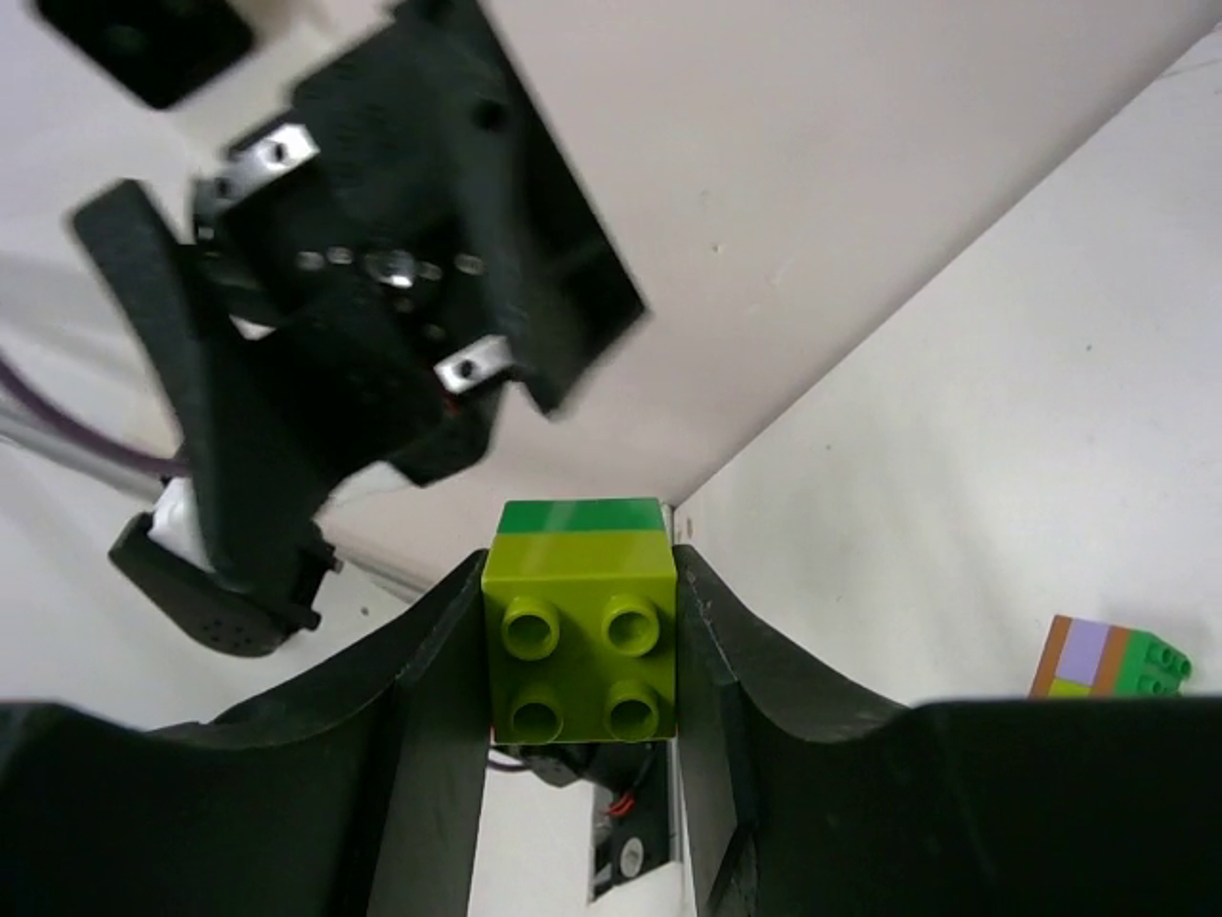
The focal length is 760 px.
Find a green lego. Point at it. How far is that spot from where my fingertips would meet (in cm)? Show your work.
Where the fingertips would meet: pixel (588, 561), depth ~ 14.9 cm
Green lego: pixel (579, 574), depth ~ 12.2 cm
Ahead = object depth - fingertip depth = 12.2 - 14.9 = -2.7 cm
Right of the fingertips ~ -0.1 cm
Down from the fingertips ~ -0.1 cm
Distance = sqrt(ahead**2 + right**2 + down**2) = sqrt((-2.7)**2 + (-0.1)**2 + (-0.1)**2) = 2.7 cm
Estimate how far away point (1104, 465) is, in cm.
43.7
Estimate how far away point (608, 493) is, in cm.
86.7
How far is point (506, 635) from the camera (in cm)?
11.9
